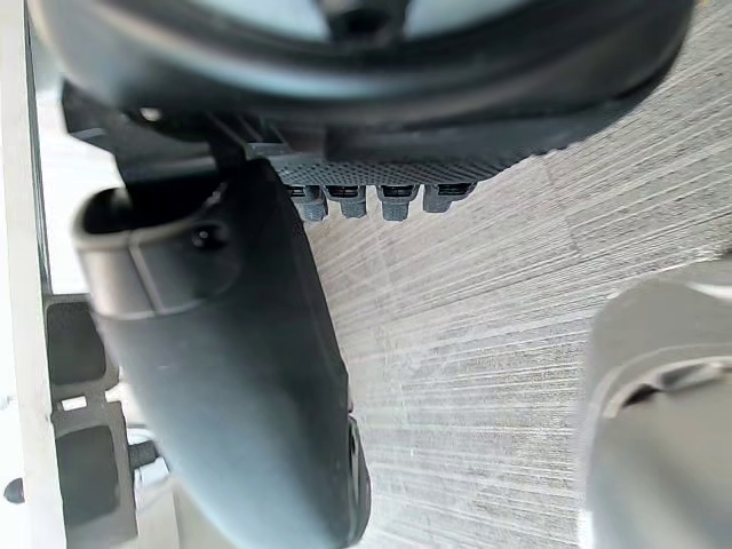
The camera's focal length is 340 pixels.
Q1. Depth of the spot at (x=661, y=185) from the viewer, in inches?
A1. That's 19.0 in.

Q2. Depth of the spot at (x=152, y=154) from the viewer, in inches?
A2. That's 2.0 in.

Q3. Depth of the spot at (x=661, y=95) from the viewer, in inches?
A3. That's 18.3 in.

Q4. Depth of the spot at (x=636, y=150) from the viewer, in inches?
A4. That's 19.6 in.

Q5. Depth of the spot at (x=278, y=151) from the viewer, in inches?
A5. That's 2.6 in.

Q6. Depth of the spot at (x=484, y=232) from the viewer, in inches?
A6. That's 27.3 in.

